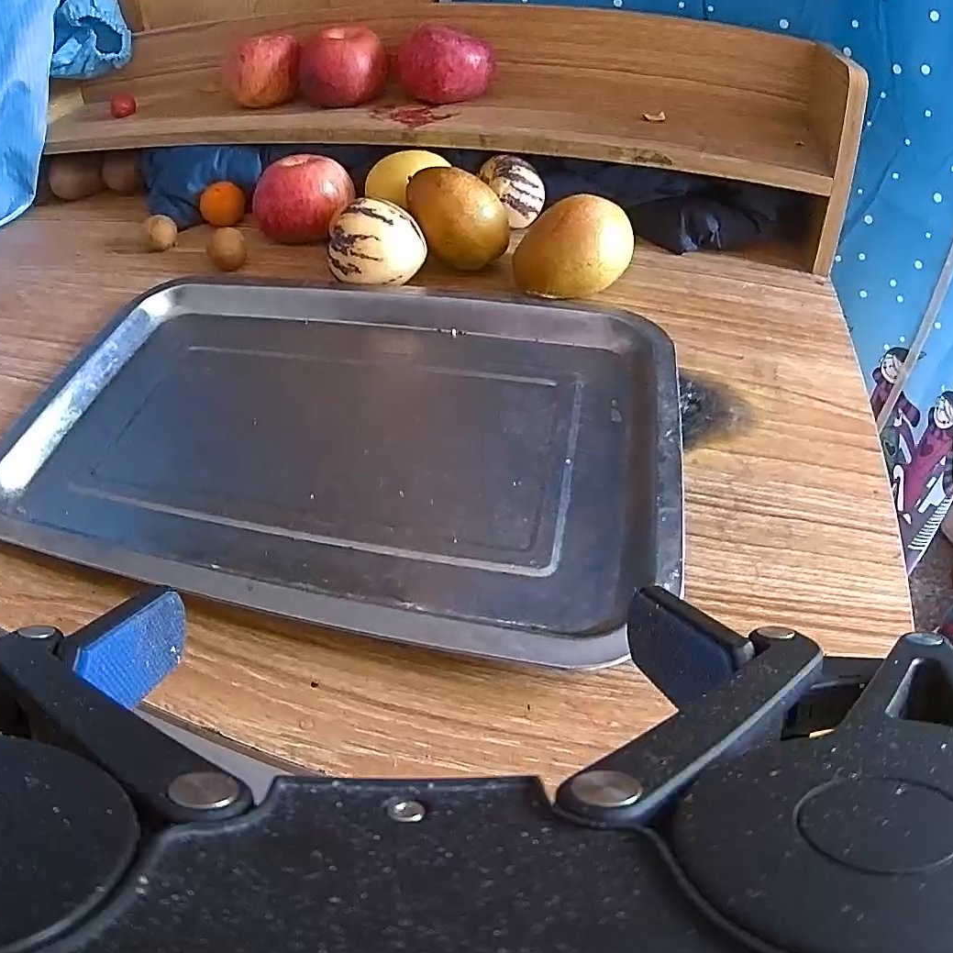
Q: Locate a red apple with one point.
A: column 303, row 196
Q: Give a pixel on an empty metal tray, and its distance along the optical axis in mm.
A: column 78, row 401, 334 millimeters
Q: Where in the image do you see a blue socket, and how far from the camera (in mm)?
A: Not in frame.
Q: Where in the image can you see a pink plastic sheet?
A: Can't see any pink plastic sheet.
Q: From this photo, how wide is the striped melon seen at column 376, row 242? Measure in mm.
A: 54 millimeters.
